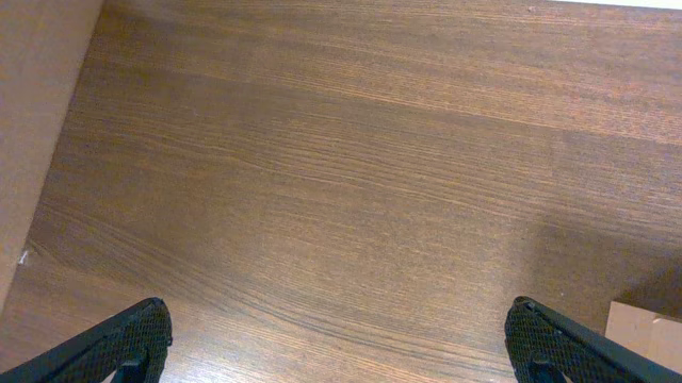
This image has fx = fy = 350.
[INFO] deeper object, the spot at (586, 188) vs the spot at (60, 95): the spot at (60, 95)
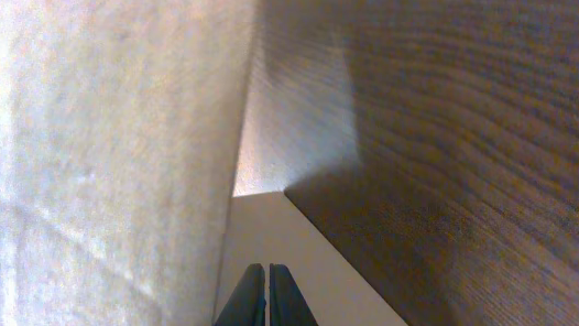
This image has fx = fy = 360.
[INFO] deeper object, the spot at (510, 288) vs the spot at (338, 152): the spot at (338, 152)
